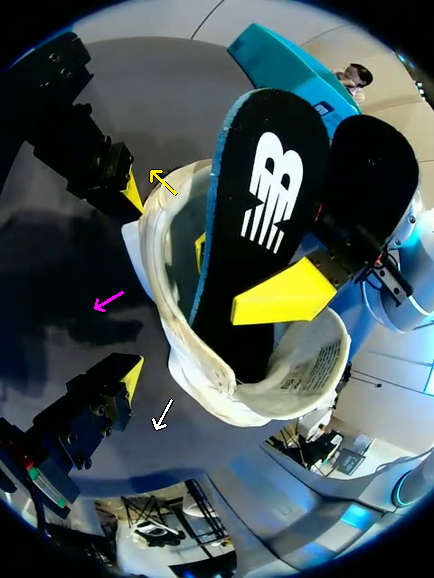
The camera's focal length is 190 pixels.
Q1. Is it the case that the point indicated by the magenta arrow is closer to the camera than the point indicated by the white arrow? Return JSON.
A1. {"value": true}

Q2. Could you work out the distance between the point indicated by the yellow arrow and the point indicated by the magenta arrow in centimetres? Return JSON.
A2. {"value_cm": 15.5}

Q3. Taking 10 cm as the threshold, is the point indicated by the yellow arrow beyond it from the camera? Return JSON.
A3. {"value": true}

